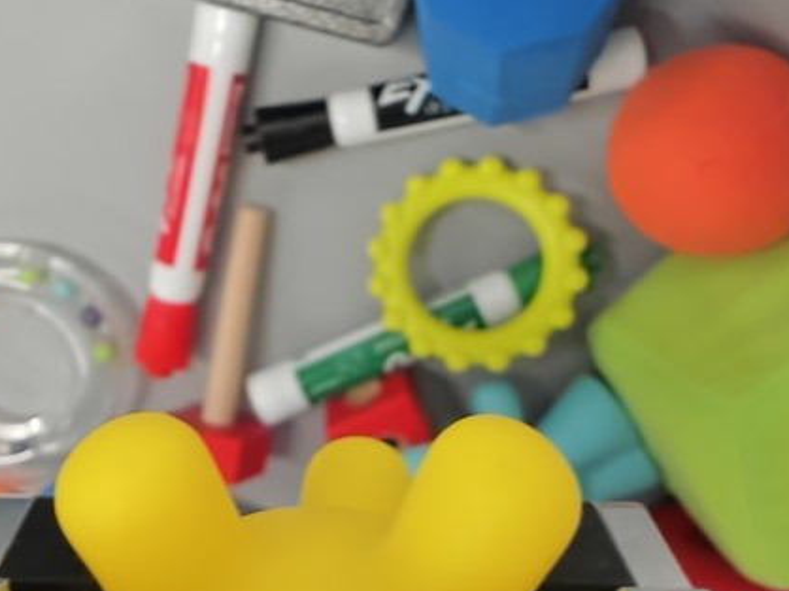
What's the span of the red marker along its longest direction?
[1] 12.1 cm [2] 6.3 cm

[1] 12.1 cm

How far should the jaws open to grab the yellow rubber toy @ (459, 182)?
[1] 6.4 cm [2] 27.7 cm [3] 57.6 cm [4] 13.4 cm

[1] 6.4 cm

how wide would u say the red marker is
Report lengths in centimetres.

1.7 cm.

